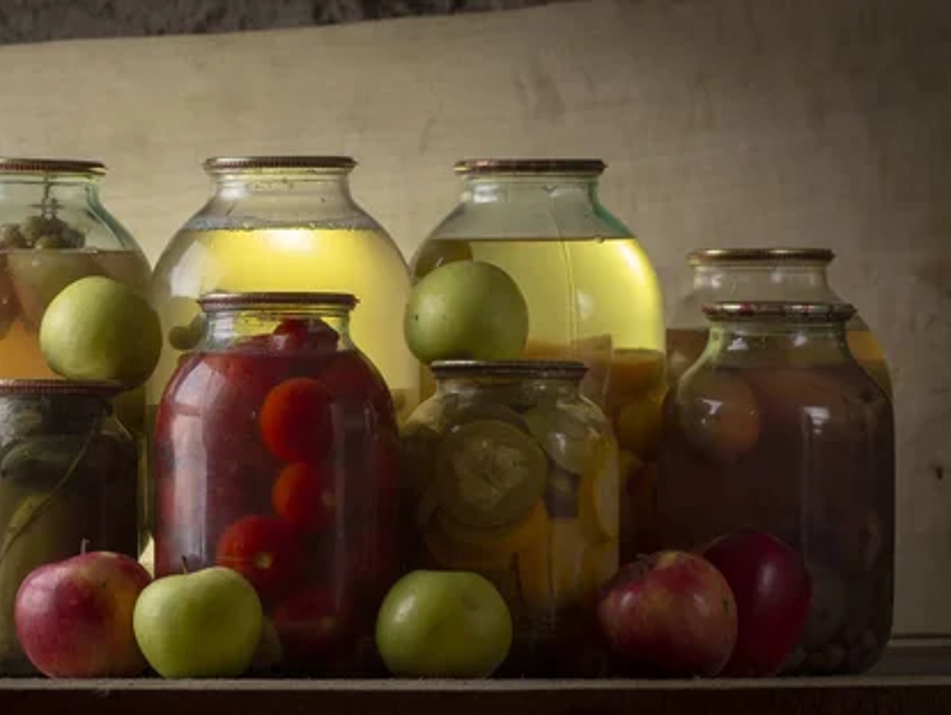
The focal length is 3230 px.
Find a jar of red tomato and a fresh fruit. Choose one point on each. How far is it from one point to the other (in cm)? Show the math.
Jar of red tomato: pixel (283, 467), depth ≈ 178.2 cm
Fresh fruit: pixel (761, 598), depth ≈ 181.5 cm
Offset across the image ≈ 27.9 cm
Depth offset = 181.5 - 178.2 = 3.3 cm
Total distance = √(offset across the image² + depth offset²) = √(27.9² + 3.3²) = 28.1 cm
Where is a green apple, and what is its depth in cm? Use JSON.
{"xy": [442, 626], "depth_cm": 176.0}
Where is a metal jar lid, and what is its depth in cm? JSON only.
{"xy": [511, 368], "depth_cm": 181.9}
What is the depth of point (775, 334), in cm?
189.0
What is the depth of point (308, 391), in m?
1.784
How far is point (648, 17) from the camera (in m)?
2.160
